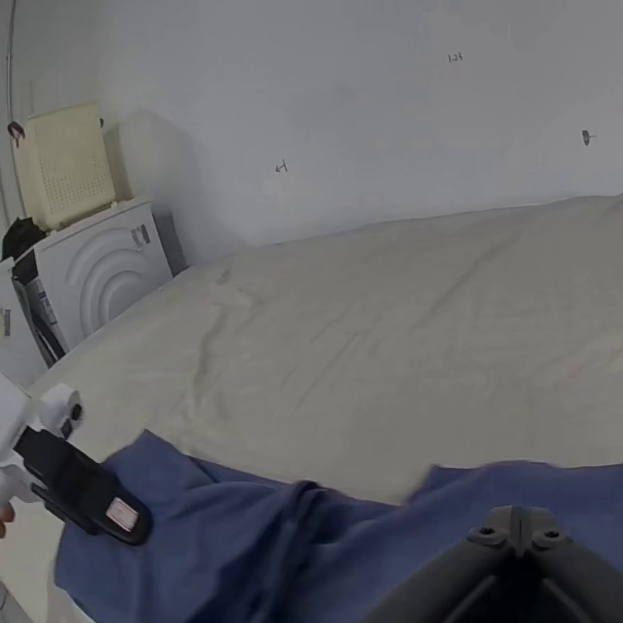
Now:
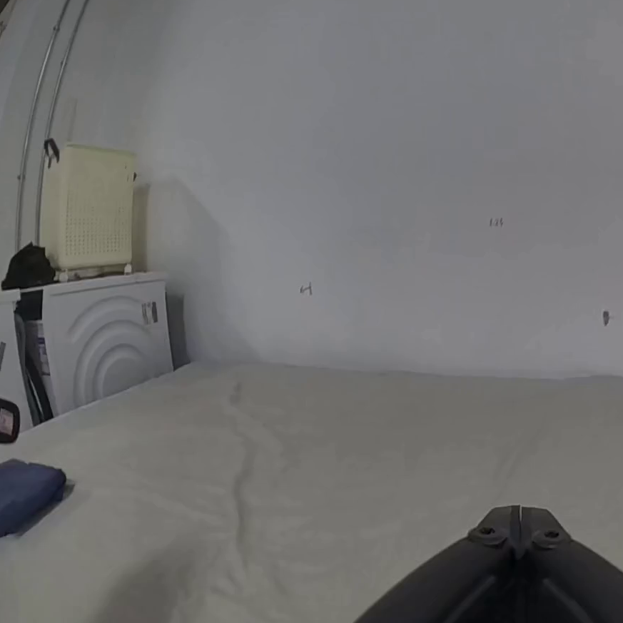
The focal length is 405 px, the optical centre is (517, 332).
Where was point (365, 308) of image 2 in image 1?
[340, 170]
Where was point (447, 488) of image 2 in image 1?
[398, 299]
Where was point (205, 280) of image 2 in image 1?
[187, 189]
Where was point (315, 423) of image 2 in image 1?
[289, 277]
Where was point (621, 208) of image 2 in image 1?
[587, 24]
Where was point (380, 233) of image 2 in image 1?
[341, 93]
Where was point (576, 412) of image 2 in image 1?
[551, 225]
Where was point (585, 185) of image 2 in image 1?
[545, 5]
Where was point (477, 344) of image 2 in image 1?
[455, 182]
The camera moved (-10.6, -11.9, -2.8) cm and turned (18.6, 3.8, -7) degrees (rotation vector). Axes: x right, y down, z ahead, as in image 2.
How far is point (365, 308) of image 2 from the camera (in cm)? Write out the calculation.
In image 1: (340, 170)
Lens distortion: too large to triangulate
Depth by eye: about 123.7 cm
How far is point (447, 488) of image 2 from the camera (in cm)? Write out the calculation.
In image 1: (398, 299)
Lens distortion: too large to triangulate
Depth by eye: about 56.2 cm
